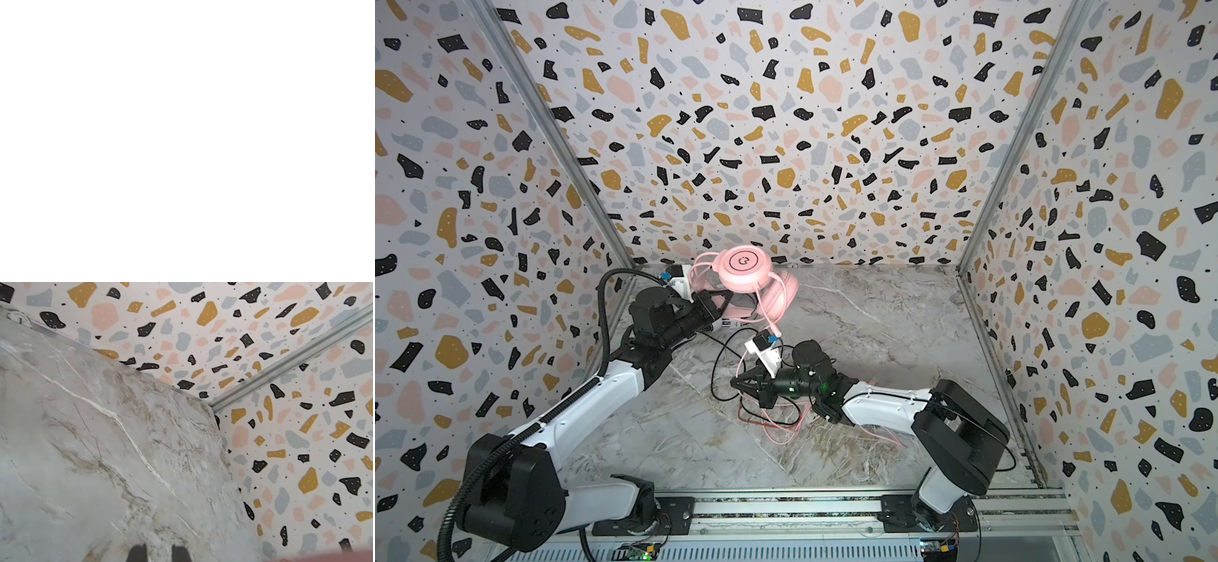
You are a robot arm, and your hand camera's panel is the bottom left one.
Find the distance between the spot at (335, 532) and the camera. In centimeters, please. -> 76.6 cm
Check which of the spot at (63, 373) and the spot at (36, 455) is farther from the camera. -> the spot at (63, 373)
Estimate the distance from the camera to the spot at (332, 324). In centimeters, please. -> 78.3 cm
